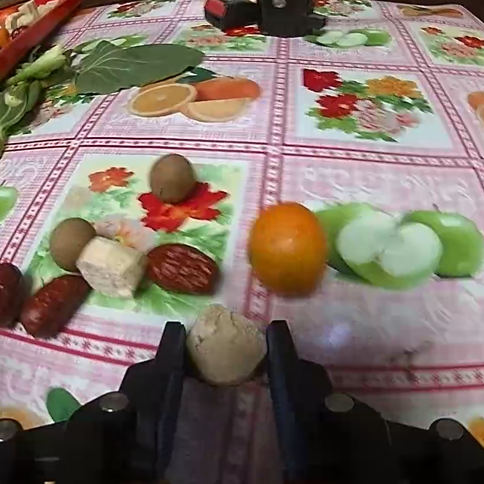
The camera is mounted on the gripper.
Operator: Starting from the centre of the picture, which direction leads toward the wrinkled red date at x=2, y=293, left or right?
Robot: left
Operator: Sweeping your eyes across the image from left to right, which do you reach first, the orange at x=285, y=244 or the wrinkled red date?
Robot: the wrinkled red date
